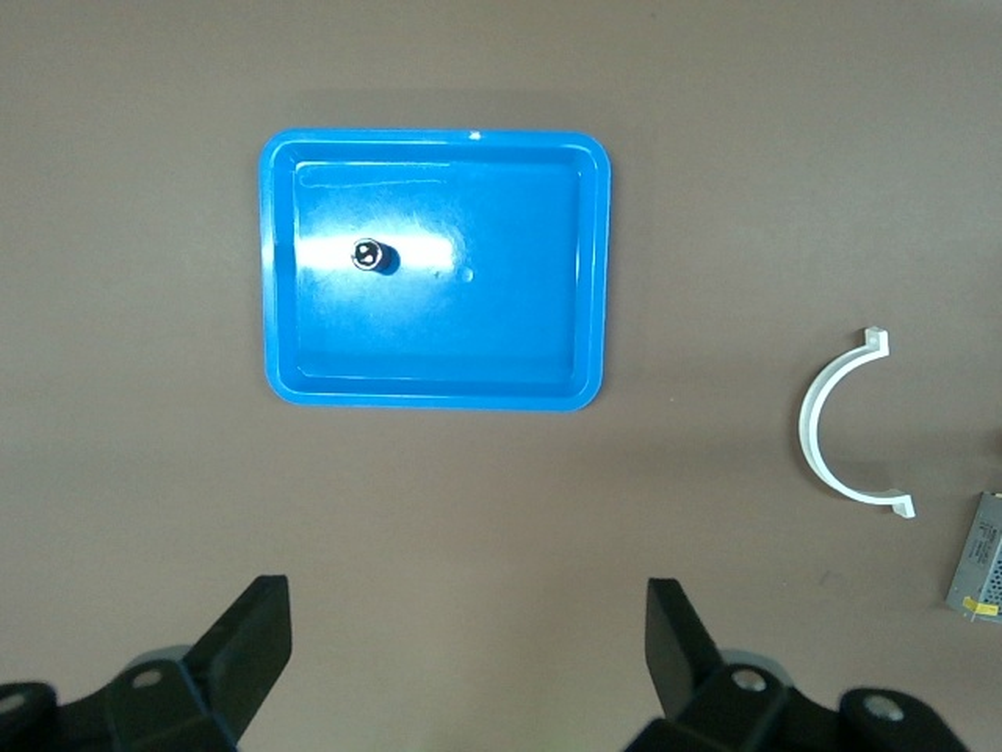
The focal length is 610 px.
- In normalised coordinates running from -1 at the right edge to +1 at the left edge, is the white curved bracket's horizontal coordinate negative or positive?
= negative
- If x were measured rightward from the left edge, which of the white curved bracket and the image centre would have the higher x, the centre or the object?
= the object
